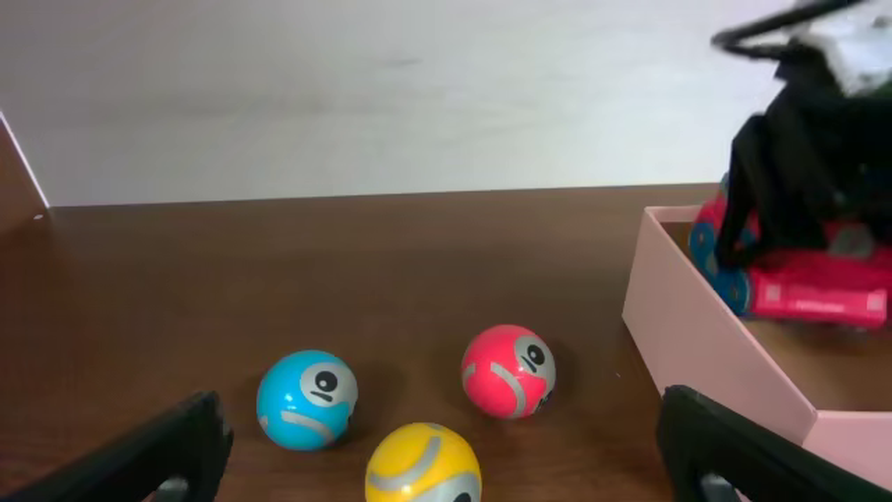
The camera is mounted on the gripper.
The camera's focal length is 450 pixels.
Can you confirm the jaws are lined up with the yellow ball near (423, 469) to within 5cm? No
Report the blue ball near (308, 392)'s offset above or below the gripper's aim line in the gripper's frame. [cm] 10.8cm down
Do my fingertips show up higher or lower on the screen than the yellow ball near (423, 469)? Higher
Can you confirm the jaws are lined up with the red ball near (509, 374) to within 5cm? No
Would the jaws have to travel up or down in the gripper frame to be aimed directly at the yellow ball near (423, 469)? Down
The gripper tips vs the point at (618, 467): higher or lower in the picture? Higher
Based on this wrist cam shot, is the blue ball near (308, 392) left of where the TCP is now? Yes
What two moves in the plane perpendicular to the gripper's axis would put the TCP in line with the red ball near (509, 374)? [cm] 3.7cm right and 11.0cm down
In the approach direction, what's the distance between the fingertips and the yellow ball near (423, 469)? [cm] About 7.2cm
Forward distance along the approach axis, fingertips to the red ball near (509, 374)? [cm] About 13.8cm
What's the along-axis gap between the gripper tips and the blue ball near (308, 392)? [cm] About 12.0cm
